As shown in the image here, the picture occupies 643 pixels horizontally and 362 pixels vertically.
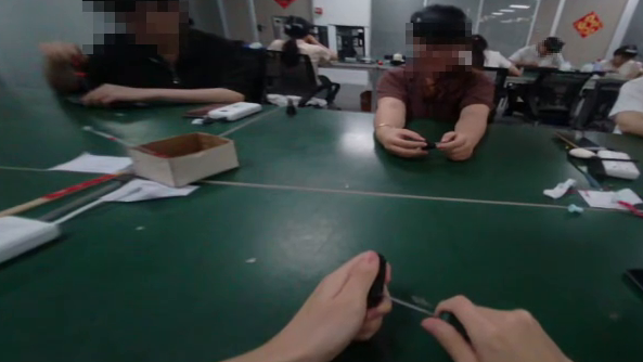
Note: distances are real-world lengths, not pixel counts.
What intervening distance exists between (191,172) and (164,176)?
0.122ft

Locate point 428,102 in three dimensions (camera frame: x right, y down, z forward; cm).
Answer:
(35.8, -35.5, 107.7)

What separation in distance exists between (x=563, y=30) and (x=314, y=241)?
634.2cm

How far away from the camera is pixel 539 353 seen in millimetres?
231

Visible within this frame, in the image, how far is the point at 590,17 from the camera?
3993 millimetres

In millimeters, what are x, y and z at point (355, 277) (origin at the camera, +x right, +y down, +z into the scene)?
(32, 108, 301)

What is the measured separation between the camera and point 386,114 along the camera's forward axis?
92.0 centimetres

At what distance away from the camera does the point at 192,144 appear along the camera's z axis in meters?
0.74

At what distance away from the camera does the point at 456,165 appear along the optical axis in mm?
685

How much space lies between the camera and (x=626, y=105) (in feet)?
3.12

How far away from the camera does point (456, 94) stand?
99.5cm

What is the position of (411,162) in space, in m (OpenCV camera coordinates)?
(0.197, -0.055, 0.721)

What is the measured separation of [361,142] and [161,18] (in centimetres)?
98.3

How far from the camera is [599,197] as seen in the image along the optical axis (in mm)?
513

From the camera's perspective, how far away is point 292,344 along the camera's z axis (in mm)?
271

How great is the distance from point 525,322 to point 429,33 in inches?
39.23
